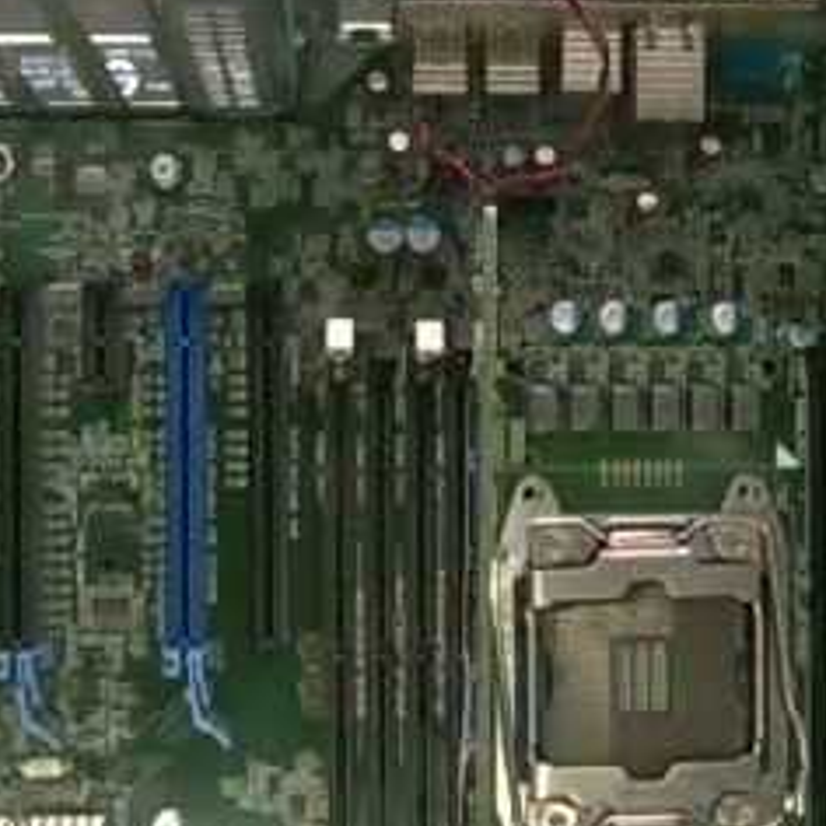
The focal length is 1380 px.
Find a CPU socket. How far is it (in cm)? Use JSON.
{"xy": [649, 708], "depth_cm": 35.3}
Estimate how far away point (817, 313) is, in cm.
36.0
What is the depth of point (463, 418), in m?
0.351
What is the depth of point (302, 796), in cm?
35.0
